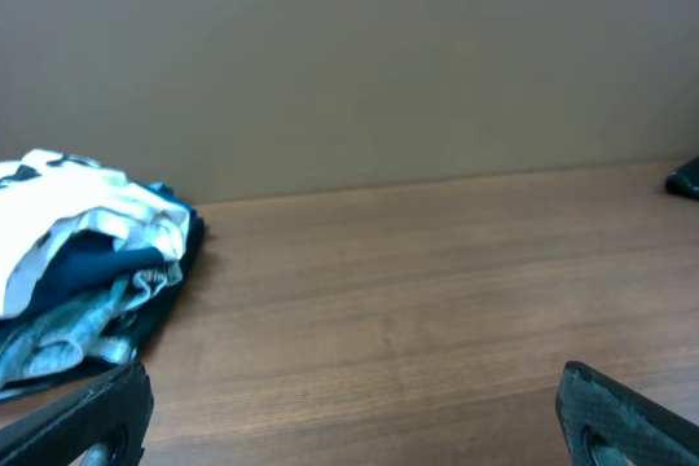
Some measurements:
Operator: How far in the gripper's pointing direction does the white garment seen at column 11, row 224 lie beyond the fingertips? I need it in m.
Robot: 0.215 m
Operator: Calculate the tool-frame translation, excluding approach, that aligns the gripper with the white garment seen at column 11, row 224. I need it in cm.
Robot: 26.3 cm to the left, then 6.0 cm down
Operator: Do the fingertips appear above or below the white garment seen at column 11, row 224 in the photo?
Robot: below
